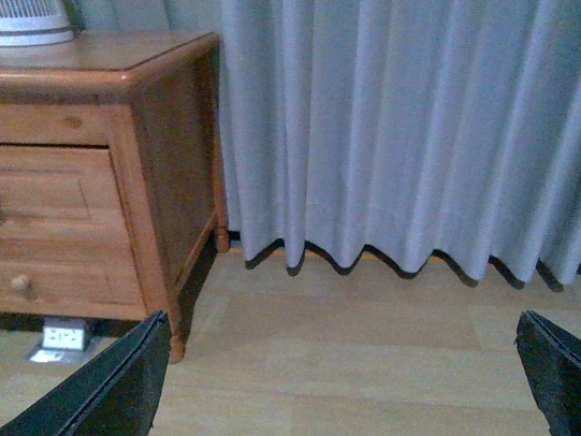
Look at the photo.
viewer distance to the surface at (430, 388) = 0.716 meters.
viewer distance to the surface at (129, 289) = 0.640 meters.
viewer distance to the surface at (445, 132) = 0.771 meters.
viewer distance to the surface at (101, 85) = 0.481 meters.
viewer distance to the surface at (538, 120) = 0.773 meters.
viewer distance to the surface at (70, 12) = 0.797 meters.
